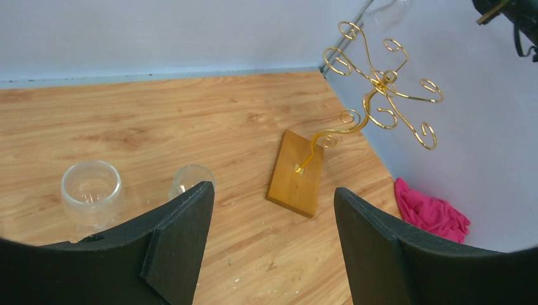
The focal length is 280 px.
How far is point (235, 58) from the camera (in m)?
0.774
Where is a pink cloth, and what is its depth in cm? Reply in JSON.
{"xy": [426, 212], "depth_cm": 75.3}
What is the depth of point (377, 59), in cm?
87.6
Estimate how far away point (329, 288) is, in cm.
56.8
